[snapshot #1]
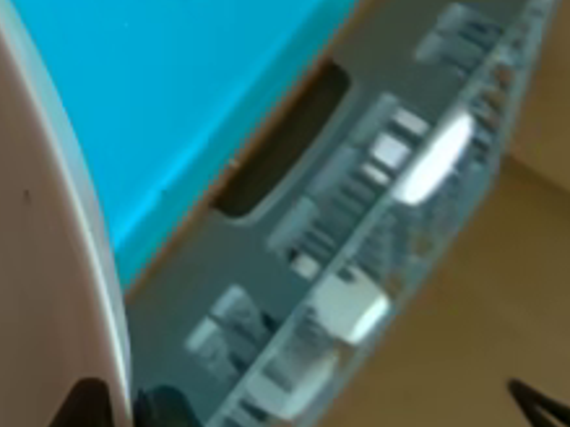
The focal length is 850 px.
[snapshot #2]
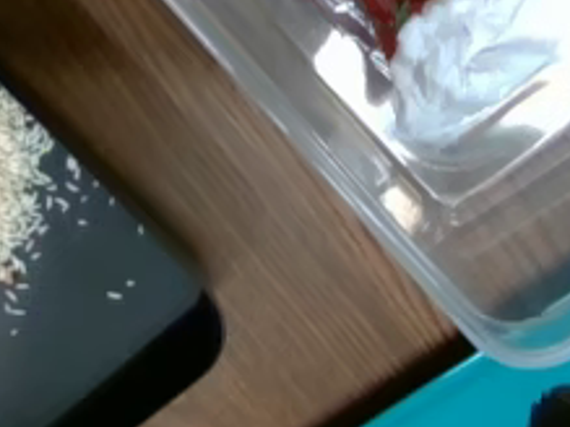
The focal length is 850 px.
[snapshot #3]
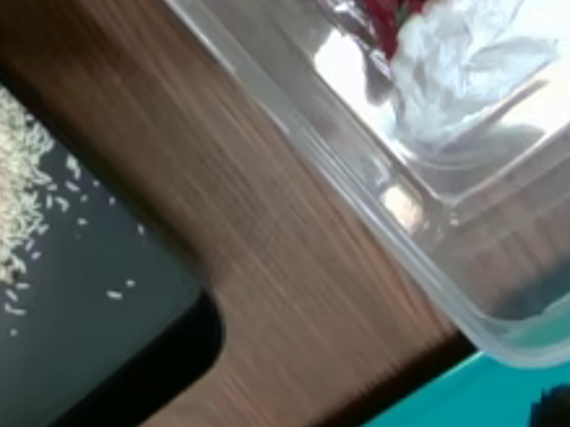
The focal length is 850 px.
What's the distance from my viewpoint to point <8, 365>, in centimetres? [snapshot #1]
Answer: Around 10.6 cm.
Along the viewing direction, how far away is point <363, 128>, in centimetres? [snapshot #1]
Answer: Around 66.8 cm.
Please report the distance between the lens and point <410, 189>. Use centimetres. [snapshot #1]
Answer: Around 78.7 cm.
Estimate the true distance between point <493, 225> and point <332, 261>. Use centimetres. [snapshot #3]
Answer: Around 6.4 cm.
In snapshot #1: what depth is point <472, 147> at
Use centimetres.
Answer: Around 101.4 cm.
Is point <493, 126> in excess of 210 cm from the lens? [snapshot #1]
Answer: No.
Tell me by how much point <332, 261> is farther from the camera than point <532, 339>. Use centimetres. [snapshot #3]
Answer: Around 9.8 cm.
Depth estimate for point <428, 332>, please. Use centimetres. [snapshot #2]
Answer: Around 36.8 cm.
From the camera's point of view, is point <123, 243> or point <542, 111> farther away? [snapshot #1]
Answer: Point <542, 111>.
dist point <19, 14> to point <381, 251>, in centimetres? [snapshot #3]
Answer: Around 17.2 cm.
